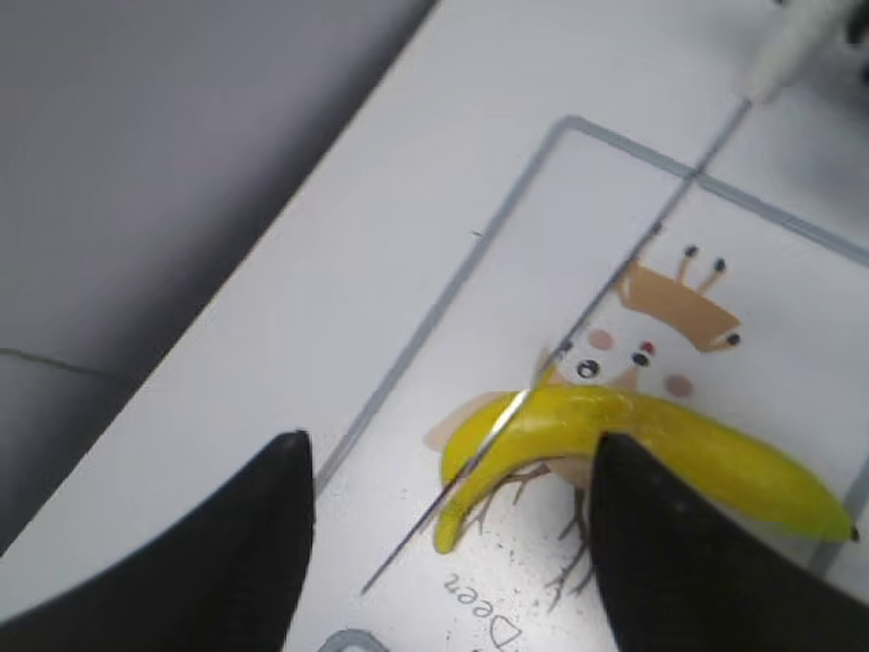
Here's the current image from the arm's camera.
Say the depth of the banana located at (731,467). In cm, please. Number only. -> 29.5
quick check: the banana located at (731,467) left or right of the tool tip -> right
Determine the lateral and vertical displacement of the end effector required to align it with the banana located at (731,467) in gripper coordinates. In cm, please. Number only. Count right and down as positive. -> 12.5, 9.7
